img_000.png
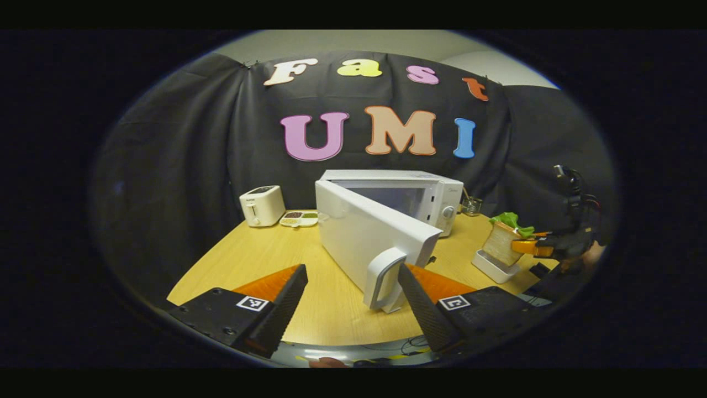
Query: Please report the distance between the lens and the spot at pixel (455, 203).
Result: around 467 millimetres
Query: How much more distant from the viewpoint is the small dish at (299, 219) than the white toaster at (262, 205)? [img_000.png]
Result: around 120 millimetres
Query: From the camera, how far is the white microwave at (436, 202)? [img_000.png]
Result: around 478 millimetres
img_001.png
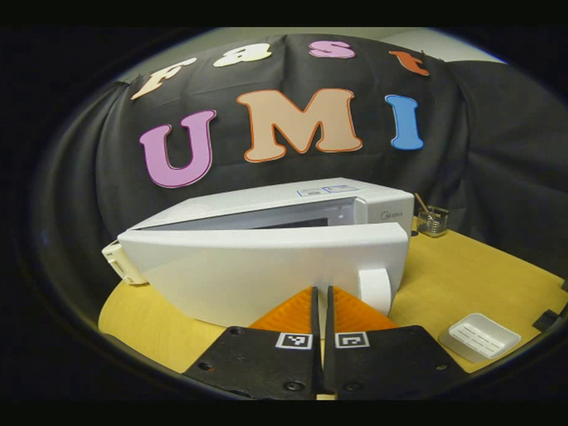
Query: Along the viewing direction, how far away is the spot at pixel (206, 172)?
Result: around 551 millimetres
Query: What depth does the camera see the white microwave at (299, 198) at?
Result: around 245 millimetres
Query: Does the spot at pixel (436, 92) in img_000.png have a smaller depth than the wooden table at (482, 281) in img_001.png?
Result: no
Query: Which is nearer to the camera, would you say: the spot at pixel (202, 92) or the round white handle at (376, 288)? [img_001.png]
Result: the round white handle at (376, 288)
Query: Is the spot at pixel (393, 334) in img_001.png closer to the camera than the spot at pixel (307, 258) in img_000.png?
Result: yes
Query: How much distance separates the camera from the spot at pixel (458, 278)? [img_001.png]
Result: around 255 millimetres
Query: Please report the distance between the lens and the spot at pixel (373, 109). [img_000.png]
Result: around 686 millimetres
